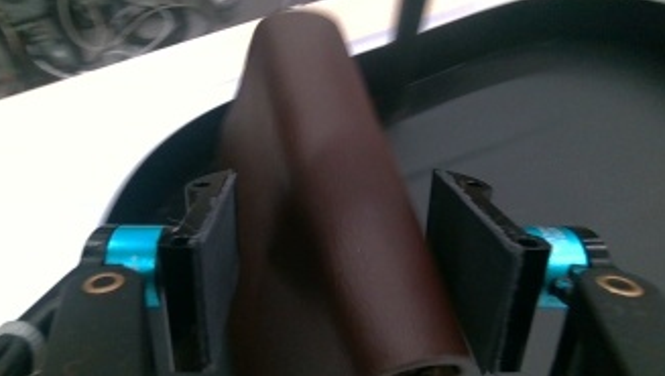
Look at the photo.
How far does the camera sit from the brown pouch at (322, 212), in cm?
Around 10.0 centimetres.
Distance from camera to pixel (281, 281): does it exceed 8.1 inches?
No.
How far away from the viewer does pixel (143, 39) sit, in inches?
Around 50.9 inches.
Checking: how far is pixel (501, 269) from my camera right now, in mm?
Around 80 millimetres.
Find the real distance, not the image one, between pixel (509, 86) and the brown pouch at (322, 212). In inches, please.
Around 6.8 inches.
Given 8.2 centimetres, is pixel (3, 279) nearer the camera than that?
No.
